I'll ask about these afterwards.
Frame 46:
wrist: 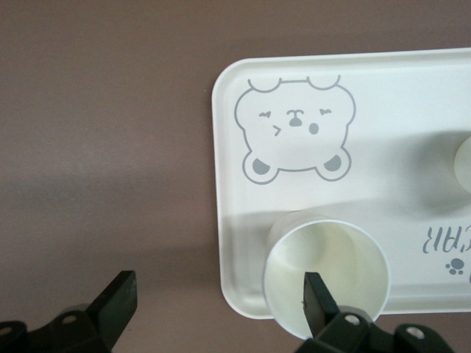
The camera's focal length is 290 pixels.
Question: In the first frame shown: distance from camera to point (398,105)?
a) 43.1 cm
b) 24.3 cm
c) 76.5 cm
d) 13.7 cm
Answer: b

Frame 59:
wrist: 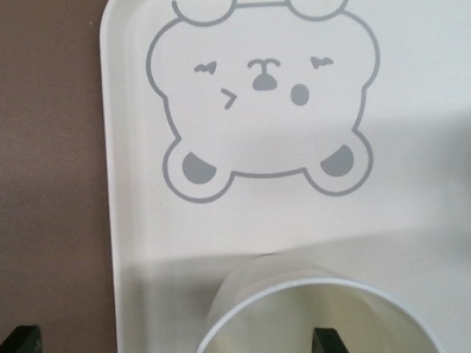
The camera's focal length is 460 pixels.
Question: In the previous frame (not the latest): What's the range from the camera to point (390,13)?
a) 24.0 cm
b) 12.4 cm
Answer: a

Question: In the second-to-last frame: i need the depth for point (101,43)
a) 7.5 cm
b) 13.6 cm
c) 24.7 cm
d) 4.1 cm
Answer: c

